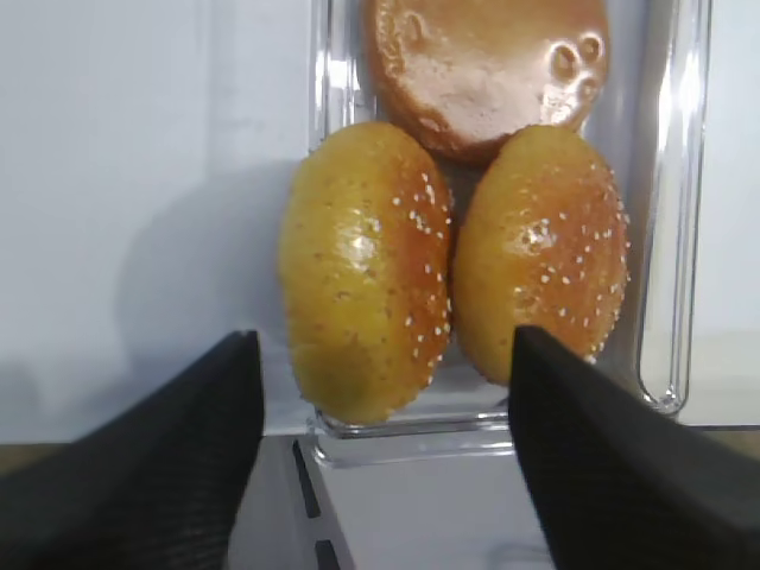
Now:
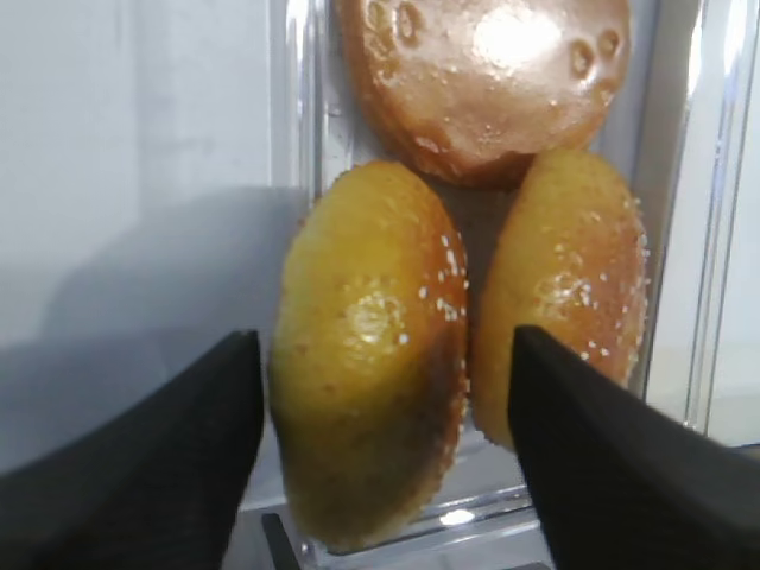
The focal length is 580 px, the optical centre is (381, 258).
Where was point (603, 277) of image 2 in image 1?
[563, 216]
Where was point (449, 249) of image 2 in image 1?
[428, 184]
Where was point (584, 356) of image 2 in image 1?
[544, 279]
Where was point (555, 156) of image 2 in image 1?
[532, 128]
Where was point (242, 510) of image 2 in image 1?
[271, 434]
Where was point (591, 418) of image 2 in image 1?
on the gripper
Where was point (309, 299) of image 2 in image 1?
[307, 195]
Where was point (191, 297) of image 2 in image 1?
[239, 246]
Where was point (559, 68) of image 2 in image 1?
[546, 67]
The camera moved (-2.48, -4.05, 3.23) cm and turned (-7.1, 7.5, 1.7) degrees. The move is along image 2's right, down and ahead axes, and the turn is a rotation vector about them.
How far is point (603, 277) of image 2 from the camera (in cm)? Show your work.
In image 1: (563, 216)
Lens distortion: small
With the camera's turn undone = (563, 216) rotated by (7.1, -7.5, -1.7) degrees = (482, 141)
Parallax in y = 141 - 277 = -136 px
Pixels from centre = 141 - 258 = -117 px
Depth = (focal length × move down - pixels from centre × move ahead) / parallax = (580 × (-4.05) - (-117) × 3.23) / (-136) = (-2349 - (-377.91)) / (-136) = -1971.09 / (-136) = 14.5 cm
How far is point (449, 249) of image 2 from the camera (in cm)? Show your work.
In image 1: (428, 184)
Lens distortion: small
With the camera's turn undone = (428, 184) rotated by (7.1, -7.5, -1.7) degrees = (349, 109)
Parallax in y = 109 - 249 = -140 px
Pixels from centre = 109 - 258 = -149 px
Depth = (focal length × move down - pixels from centre × move ahead) / parallax = (580 × (-4.05) - (-149) × 3.23) / (-140) = (-2349 - (-481.27)) / (-140) = -1867.73 / (-140) = 13.3 cm
